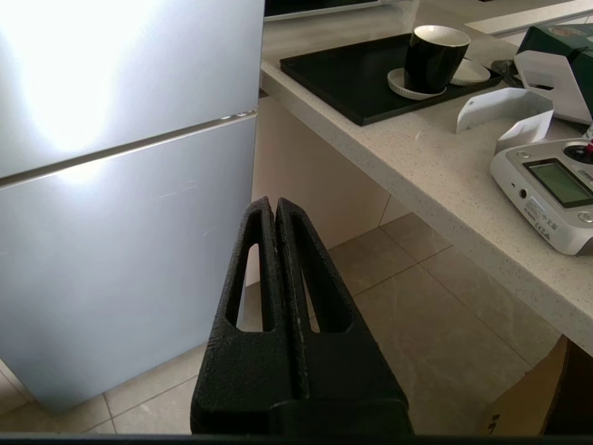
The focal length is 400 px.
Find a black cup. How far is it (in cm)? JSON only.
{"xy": [440, 42], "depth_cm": 66.5}
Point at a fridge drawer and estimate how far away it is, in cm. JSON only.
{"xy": [88, 249], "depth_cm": 76.2}
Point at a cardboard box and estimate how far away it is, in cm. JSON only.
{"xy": [569, 399], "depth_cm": 82.3}
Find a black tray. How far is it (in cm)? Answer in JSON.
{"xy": [341, 73], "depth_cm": 75.3}
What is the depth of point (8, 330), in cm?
79.1
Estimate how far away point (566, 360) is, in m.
0.878
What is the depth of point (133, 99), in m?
0.617
